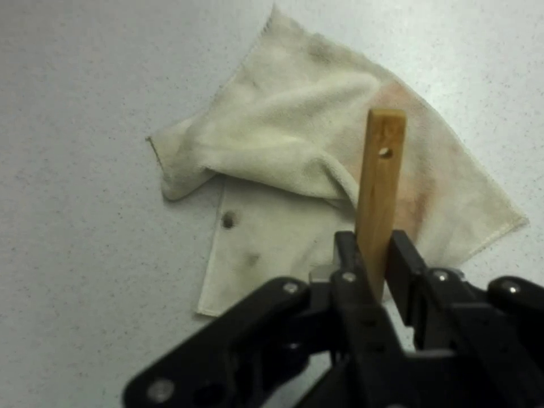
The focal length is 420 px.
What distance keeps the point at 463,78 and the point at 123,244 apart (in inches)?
13.14

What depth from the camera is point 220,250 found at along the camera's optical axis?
1.187 feet

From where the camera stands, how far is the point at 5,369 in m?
0.376

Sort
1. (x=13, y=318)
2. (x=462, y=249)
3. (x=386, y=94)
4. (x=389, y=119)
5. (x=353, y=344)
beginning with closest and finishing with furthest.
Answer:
(x=353, y=344)
(x=389, y=119)
(x=462, y=249)
(x=386, y=94)
(x=13, y=318)

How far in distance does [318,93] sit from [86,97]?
8.90 inches

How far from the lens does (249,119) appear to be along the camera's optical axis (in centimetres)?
34.7

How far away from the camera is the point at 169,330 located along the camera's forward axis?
1.177ft

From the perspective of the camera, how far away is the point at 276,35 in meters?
0.386

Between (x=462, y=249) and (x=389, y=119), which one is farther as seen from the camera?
(x=462, y=249)

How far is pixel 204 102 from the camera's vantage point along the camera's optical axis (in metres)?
0.391

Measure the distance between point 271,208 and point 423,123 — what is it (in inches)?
5.84

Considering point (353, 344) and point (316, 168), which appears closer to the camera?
point (353, 344)

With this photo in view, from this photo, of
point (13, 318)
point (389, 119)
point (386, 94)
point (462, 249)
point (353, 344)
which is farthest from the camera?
point (13, 318)

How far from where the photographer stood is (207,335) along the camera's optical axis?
0.101 m

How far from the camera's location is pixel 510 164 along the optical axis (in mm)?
336

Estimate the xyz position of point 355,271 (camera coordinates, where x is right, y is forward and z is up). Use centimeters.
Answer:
(2.6, 12.9, -2.1)

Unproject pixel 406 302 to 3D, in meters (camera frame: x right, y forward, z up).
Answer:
(0.045, 0.137, -0.033)

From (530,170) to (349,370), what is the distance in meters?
0.322

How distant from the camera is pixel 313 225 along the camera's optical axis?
1.149 ft

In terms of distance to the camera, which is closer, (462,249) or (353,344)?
(353,344)

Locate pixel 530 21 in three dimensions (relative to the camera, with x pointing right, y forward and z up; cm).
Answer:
(22.6, 35.4, 16.0)

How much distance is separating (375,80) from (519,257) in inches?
7.45

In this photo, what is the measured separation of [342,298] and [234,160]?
22.4 cm
